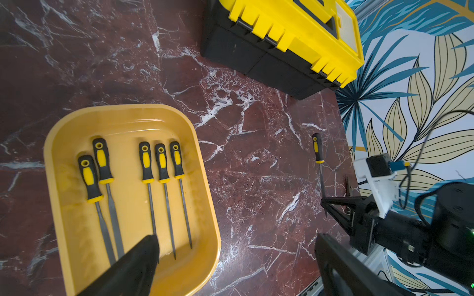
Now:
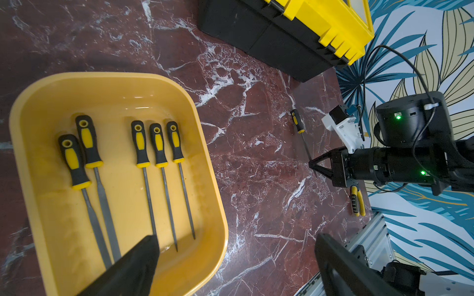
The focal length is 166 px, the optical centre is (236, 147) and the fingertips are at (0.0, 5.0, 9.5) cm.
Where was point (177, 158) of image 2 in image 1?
[178, 174]
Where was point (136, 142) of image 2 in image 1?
[142, 161]
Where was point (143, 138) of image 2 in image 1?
[148, 157]
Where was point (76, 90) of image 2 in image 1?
[95, 119]
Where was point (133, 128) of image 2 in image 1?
[140, 148]
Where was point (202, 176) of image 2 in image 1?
[200, 191]
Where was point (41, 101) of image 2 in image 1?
[67, 130]
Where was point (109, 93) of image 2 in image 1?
[122, 119]
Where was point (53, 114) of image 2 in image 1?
[75, 138]
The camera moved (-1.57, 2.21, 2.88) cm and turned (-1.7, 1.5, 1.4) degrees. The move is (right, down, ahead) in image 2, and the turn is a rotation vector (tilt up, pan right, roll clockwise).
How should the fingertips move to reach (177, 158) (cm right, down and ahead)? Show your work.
In image 1: (178, 174)
Lens distortion: small, but non-square pixels can throw off triangulation
Depth ≈ 25.3 cm
Right of the camera = (x − centre x) × depth / focal length = (177 − 236) × 25.3 / 166 = -9.0 cm
Down from the camera = (y − centre y) × depth / focal length = (158 − 147) × 25.3 / 166 = 1.7 cm
From the fingertips = (right, down, depth) − fingertips = (-9.0, 1.7, 25.3) − (0.0, 5.0, 9.5) = (-9.0, -3.3, 15.8) cm
If I closed now, would that point be between the fingertips? no
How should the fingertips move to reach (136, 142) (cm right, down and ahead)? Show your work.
In image 1: (142, 161)
Lens distortion: small, but non-square pixels can throw off triangulation
Depth ≈ 22.4 cm
Right of the camera = (x − centre x) × depth / focal length = (136 − 236) × 22.4 / 166 = -13.5 cm
Down from the camera = (y − centre y) × depth / focal length = (142 − 147) × 22.4 / 166 = -0.7 cm
From the fingertips = (right, down, depth) − fingertips = (-13.5, -0.7, 22.4) − (0.0, 5.0, 9.5) = (-13.5, -5.7, 12.9) cm
If I closed now, would that point be between the fingertips? no
